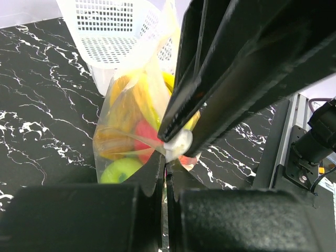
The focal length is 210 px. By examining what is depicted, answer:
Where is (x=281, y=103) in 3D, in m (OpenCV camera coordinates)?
(0.351, -0.074, 0.636)

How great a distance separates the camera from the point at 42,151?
12.81 inches

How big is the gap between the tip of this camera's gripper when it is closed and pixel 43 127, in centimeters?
30.0

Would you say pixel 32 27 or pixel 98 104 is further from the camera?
pixel 32 27

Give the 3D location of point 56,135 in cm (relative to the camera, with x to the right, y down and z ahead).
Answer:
(-19.5, 1.3, 35.1)

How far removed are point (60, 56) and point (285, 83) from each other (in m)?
0.549

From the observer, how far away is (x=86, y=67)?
500 millimetres

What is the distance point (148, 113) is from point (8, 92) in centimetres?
36.8

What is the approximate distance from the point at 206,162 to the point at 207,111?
311 millimetres

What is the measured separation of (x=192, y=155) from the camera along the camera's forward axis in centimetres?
11.6

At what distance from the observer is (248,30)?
7.0 centimetres

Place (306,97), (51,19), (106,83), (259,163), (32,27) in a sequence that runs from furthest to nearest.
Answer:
(306,97), (51,19), (32,27), (259,163), (106,83)

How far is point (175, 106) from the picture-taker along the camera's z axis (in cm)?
10.2

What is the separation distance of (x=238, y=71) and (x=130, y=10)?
2.125 ft

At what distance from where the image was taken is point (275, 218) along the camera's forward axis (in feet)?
0.116

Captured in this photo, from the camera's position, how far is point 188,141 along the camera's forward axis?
111mm

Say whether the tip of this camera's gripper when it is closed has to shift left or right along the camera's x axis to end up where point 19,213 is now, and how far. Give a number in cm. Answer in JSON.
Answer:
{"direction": "left", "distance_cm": 2.2}

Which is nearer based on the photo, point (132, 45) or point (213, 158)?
point (213, 158)

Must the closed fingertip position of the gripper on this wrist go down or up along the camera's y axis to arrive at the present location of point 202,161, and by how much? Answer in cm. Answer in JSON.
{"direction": "down", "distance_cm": 4.6}

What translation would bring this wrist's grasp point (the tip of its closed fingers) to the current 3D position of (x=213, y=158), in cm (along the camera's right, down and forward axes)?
(9.2, 4.2, 26.1)

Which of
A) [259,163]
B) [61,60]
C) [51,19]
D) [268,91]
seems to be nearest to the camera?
[268,91]

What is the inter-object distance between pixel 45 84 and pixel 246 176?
1.484ft

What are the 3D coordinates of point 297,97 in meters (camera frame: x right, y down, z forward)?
(0.436, -0.103, 0.685)

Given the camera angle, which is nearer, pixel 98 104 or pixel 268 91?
pixel 268 91

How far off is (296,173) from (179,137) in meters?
0.420

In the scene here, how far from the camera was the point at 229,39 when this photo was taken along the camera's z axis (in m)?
0.074

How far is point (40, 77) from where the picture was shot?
43.5cm
